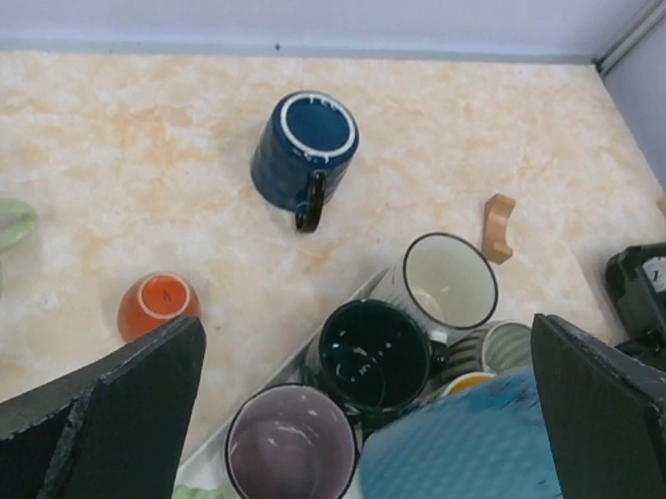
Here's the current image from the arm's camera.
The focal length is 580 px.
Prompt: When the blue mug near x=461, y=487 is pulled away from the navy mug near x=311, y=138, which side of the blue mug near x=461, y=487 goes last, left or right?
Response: Left

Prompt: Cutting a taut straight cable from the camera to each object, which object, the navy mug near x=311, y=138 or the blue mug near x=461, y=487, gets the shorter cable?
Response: The blue mug

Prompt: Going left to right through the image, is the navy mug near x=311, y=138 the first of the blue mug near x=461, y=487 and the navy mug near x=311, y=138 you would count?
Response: Yes

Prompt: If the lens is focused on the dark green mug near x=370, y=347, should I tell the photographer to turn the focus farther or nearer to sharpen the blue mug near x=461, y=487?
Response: Nearer

